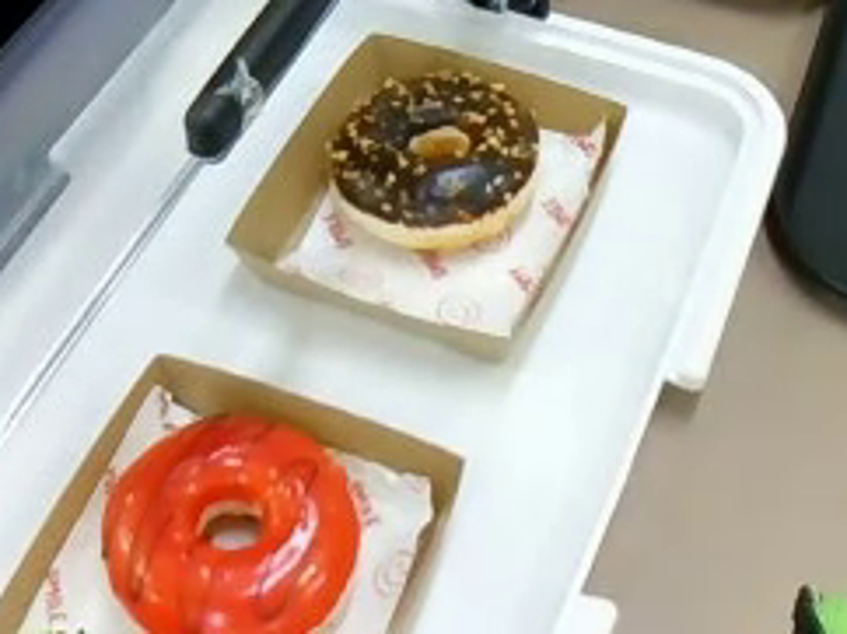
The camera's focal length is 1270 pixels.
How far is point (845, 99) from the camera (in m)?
0.599
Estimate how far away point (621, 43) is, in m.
0.598
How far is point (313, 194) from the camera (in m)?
0.558
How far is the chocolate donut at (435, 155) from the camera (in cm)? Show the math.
Real size ~ 9.0 cm
Edges: (330, 161), (537, 161)
Size in pixels = 537 - 330 = 207 px
Distance = focal length * real size / size in pixels = 1270 * 9.0 / 207 = 55.2 cm
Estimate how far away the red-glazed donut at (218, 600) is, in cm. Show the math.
Real size ~ 8.9 cm
Edges: (106, 537), (358, 537)
Size in pixels = 358 - 106 = 252 px
Distance = focal length * real size / size in pixels = 1270 * 8.9 / 252 = 44.9 cm
